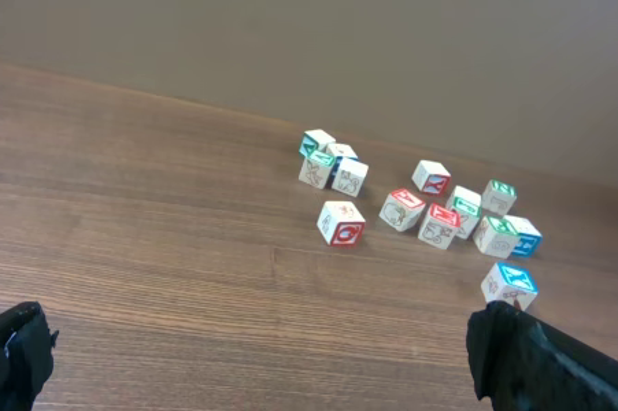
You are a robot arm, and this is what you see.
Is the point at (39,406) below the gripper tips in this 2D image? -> yes
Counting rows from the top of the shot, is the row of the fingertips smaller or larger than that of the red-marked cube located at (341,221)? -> larger
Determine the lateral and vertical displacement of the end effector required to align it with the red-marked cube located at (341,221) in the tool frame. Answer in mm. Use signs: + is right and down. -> (+69, +150)
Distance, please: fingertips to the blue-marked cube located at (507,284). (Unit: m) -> 0.360
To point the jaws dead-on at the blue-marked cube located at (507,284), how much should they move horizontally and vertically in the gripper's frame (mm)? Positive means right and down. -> (+208, +185)
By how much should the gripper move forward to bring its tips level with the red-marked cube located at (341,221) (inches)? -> 10.8
